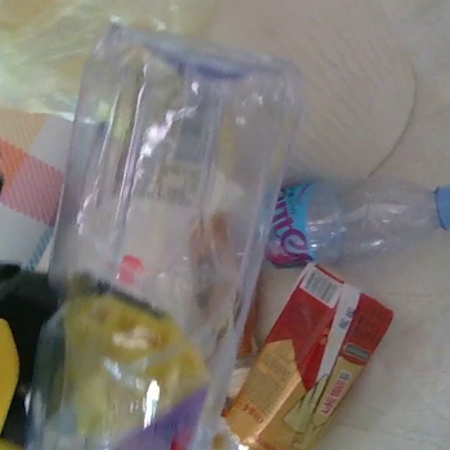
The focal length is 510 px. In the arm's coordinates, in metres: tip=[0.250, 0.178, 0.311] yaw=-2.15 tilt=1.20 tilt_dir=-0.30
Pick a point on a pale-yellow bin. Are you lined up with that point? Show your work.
Pale-yellow bin: at (216, 10)
Where the gripper would land if lowered straight down: right of the picture
Gap right in the picture ≈ -0.073 m
Gap up in the picture ≈ 0.223 m
Picture right, in the arm's axes = (cos(yaw), sin(yaw)) = (cos(-2.15), sin(-2.15)) = (-0.547, -0.837)
Picture up, in the arm's axes = (-sin(yaw), cos(yaw)) = (0.837, -0.547)
Move = gap right * picture right + gap up * picture up = -0.073 * (-0.547, -0.837) + 0.223 * (0.837, -0.547) = (0.227, -0.061) m
New position = tip + move = (0.250, 0.178) + (0.227, -0.061) = (0.477, 0.117) m
Distance to move = sqrt(0.227^2 + (-0.061)^2) = 0.235 m
Lined up (within 0.02 m)? 0.235 >= 0.02, so no
